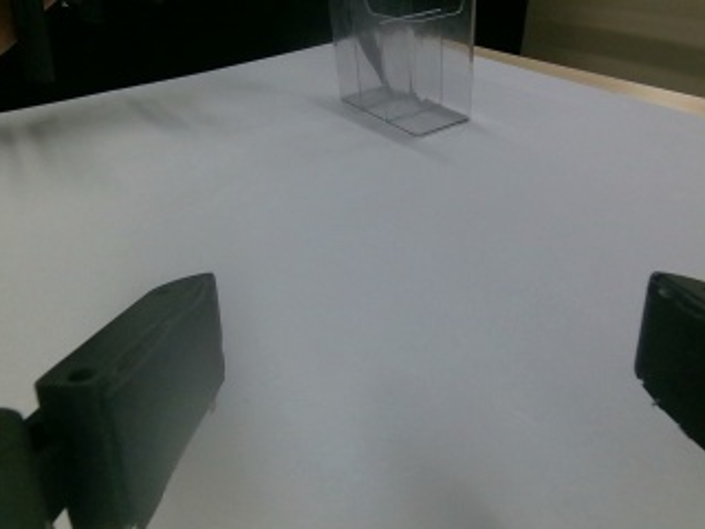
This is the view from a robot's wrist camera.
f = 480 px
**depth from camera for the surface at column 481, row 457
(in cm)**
Estimated at 15.9 centimeters.

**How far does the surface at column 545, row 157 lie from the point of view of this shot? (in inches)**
I'd estimate 12.9 inches.

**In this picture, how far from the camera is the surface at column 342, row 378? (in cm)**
Its depth is about 19.4 centimeters.

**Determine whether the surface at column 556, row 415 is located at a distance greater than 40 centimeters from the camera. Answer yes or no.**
no

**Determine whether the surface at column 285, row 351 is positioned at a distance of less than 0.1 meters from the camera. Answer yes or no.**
no

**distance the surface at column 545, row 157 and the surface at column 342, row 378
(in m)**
I get 0.227 meters.

